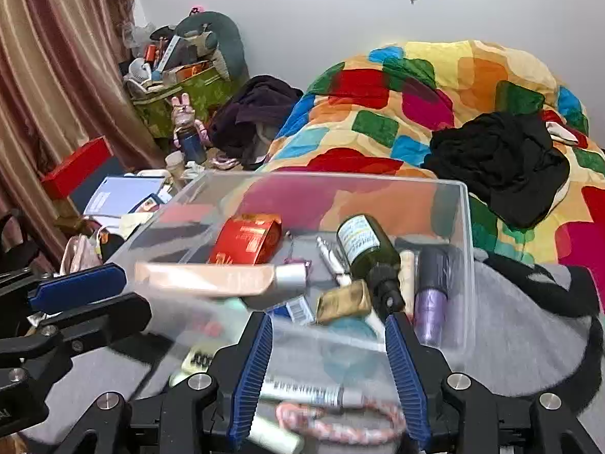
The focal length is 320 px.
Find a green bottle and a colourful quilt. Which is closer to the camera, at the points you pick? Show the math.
Green bottle: pixel (370, 253), depth ≈ 23.3 cm
Colourful quilt: pixel (370, 116), depth ≈ 68.6 cm
Compare the depths: 23.3 < 68.6
Closer to the camera: green bottle
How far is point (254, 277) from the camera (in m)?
0.249
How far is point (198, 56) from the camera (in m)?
1.510
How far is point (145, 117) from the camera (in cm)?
163.1
